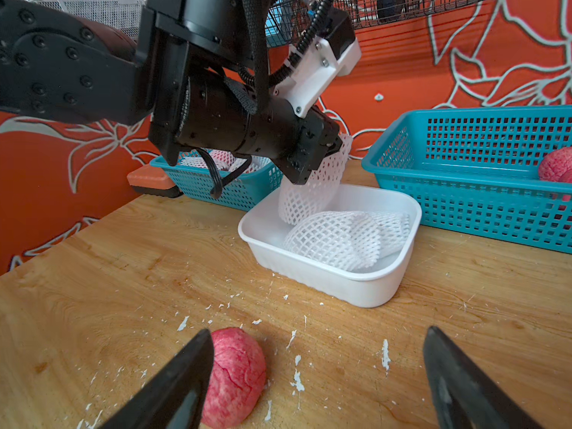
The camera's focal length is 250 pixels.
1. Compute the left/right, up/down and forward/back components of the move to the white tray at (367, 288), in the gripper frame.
Right by 0.048 meters; down by 0.115 meters; forward by 0.140 meters
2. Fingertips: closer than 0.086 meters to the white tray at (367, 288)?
Nope
